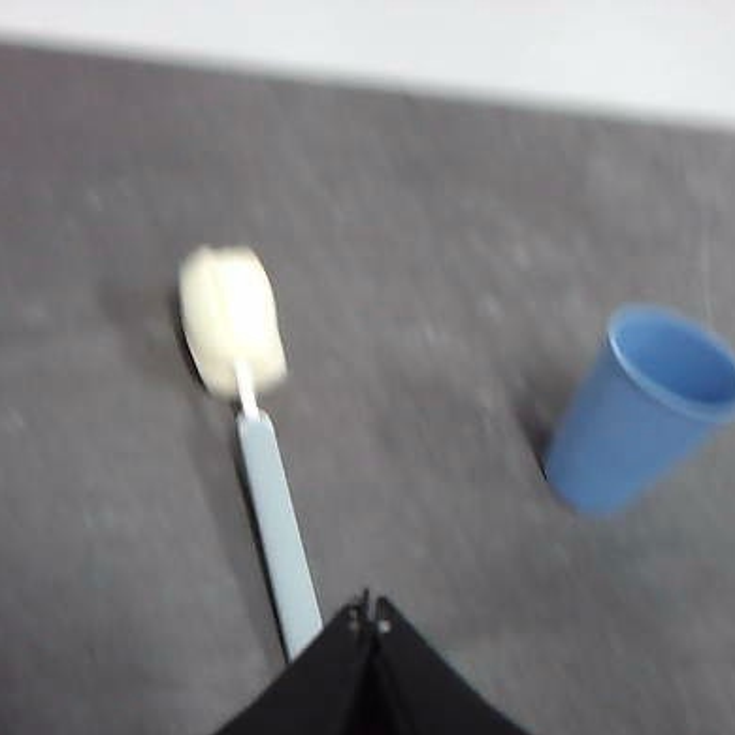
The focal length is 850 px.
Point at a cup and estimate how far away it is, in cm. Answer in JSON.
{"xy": [632, 428], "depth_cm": 45.3}
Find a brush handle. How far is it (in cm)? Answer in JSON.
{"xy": [293, 592], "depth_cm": 40.3}
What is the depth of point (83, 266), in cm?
53.4
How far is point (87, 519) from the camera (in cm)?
41.2
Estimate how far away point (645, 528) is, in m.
0.529
